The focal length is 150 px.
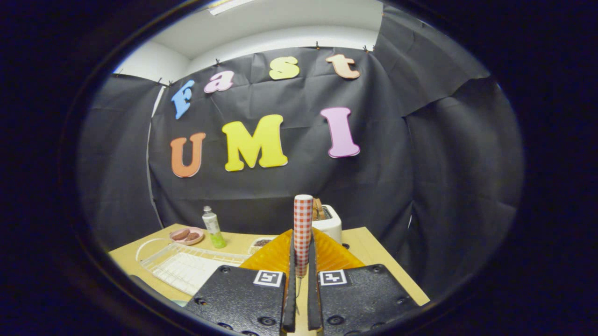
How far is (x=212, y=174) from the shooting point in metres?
0.74

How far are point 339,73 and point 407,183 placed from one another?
85.5cm

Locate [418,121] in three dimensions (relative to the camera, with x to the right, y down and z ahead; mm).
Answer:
(590, -296, 557)

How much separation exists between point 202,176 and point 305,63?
1.05 m

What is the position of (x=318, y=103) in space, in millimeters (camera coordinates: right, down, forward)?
(82, -424, 744)

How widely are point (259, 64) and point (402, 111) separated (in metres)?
0.99

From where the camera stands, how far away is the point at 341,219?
0.74 m

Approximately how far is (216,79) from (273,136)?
723 mm

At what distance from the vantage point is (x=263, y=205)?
74.2 centimetres

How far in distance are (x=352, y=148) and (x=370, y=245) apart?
52.5 centimetres

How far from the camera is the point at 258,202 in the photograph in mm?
742

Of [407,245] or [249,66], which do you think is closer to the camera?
[407,245]

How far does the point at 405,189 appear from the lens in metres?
0.70

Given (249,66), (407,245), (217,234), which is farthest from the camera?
(249,66)

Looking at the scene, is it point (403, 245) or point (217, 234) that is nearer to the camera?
point (217, 234)

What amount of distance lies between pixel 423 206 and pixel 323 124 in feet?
2.40

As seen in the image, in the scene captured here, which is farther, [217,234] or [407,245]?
[407,245]

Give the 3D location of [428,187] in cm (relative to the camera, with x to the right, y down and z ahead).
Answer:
(61.3, 9.0, 53.8)

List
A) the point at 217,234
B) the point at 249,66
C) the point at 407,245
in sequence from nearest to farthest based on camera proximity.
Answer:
the point at 217,234 < the point at 407,245 < the point at 249,66

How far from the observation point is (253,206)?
2.434 feet

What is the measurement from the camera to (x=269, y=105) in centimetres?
74.7

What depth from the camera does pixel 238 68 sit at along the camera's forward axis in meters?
0.73

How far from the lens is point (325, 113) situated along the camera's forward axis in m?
0.73
